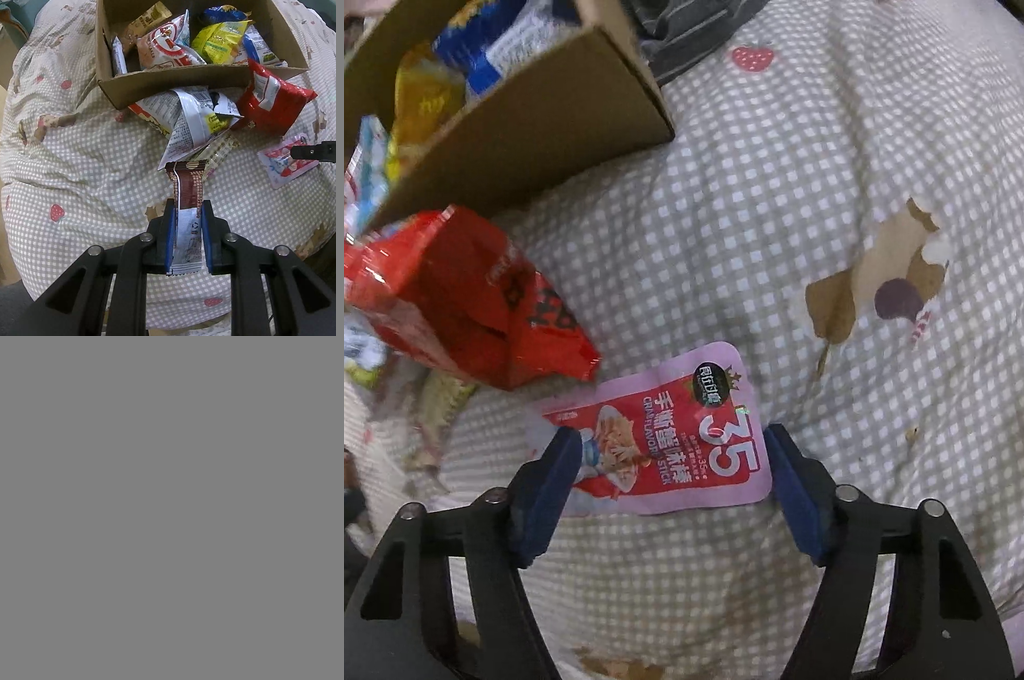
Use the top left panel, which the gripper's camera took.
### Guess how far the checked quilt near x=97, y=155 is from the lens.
19.3 cm.

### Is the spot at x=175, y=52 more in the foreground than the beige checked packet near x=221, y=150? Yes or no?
yes

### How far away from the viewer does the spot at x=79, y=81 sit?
It's about 22.1 cm away.

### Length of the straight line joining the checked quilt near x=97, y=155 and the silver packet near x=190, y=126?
My estimate is 11.7 cm.

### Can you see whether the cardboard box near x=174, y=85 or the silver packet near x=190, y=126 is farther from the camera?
I'd go with the cardboard box.

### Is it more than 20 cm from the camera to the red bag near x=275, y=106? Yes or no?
no

